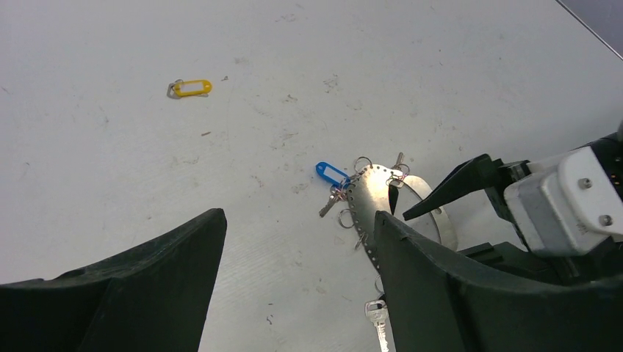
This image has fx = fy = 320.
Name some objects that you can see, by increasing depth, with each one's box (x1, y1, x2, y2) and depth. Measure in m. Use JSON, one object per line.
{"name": "silver metal key", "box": [365, 300, 389, 352], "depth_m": 0.345}
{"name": "silver metal key", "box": [319, 187, 342, 218], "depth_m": 0.392}
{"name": "blue key tag", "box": [316, 162, 350, 187], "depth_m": 0.402}
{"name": "yellow key tag", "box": [168, 80, 212, 98], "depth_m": 0.424}

